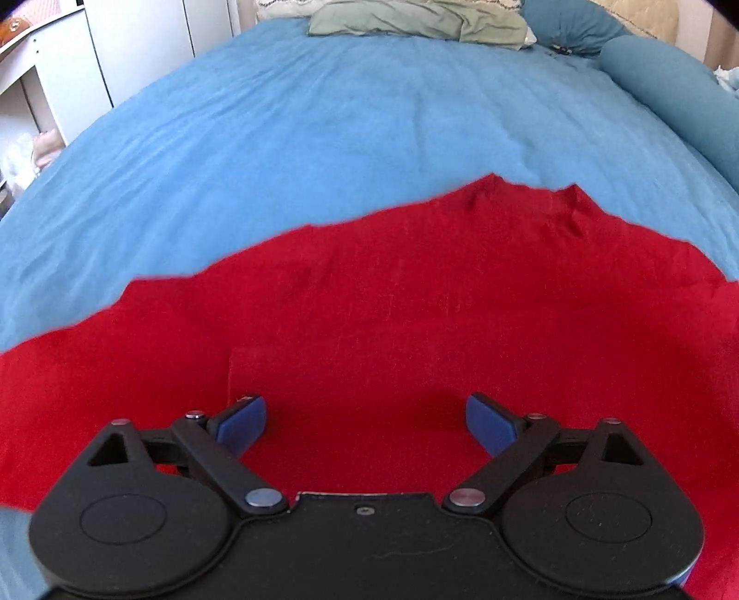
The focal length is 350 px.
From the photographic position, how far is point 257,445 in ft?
0.462

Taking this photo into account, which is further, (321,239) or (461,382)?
(321,239)

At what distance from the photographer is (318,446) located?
142 mm

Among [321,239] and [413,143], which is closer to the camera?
[321,239]

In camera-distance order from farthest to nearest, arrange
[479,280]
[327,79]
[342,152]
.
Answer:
[327,79]
[342,152]
[479,280]

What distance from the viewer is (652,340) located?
0.168m

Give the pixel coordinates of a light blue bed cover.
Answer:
(300, 138)

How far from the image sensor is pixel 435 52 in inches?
21.19

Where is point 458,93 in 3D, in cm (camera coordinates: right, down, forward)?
(12.3, -31.1, 38.7)

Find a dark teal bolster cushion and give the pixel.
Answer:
[674, 87]

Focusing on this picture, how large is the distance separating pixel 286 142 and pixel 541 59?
784 millimetres

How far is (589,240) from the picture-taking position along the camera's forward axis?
217 millimetres

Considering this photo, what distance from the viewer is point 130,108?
1.355 feet

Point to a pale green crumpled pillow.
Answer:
(415, 20)

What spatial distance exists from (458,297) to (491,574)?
15.8cm

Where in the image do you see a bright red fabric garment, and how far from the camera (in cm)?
(415, 323), 17.5 cm

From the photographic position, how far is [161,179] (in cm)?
27.6

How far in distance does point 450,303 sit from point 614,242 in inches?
6.48

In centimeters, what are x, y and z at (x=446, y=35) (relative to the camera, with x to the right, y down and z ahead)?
(19.9, -73.9, 64.9)

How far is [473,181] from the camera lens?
0.244 meters
